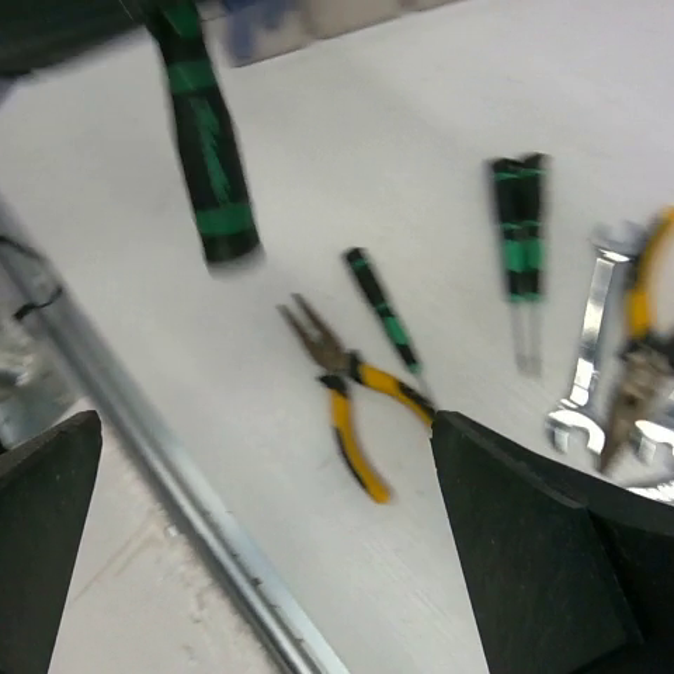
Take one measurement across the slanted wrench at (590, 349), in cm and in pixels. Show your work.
Real size ≈ 12.4 cm
Edges: (575, 431), (611, 238)
Size in the image = sqrt((611 - 575)^2 + (431 - 238)^2) = 196 px
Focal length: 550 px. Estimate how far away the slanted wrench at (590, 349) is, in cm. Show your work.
Distance = focal length * real size / size in the image = 550 * 12.4 / 196 = 34.8 cm
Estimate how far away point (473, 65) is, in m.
0.401
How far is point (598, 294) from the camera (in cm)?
34.2
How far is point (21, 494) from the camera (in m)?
0.102
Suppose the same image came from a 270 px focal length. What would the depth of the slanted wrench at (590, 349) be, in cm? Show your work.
Distance = focal length * real size / size in the image = 270 * 12.4 / 196 = 17.1 cm
